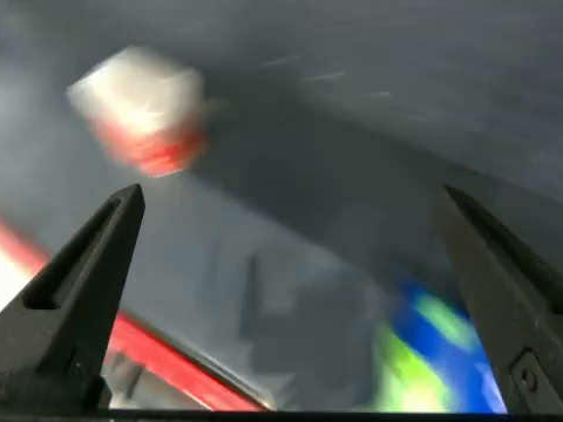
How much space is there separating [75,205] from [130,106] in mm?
119

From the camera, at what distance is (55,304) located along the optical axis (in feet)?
0.25

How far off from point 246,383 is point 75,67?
1.387 feet

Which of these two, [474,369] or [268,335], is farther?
[268,335]

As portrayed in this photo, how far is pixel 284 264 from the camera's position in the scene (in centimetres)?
34.5

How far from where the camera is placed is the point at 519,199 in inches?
15.40

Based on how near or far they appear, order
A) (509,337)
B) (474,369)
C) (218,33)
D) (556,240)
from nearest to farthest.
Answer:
(509,337), (474,369), (556,240), (218,33)

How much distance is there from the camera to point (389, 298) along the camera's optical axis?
334 millimetres

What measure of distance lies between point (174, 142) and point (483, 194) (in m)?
0.31

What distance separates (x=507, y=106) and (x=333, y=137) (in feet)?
0.52

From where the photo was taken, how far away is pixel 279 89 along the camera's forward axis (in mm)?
453

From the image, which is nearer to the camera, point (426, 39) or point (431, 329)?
point (431, 329)

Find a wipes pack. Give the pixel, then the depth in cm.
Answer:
(434,351), 27.2 cm

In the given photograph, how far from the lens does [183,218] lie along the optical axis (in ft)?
1.19

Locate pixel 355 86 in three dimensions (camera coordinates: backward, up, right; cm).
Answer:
(-40.0, 12.8, 7.6)

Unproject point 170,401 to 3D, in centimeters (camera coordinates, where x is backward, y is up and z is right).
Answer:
(-30.1, -15.1, -8.8)

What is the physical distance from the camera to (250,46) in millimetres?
425

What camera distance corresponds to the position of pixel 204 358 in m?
0.30
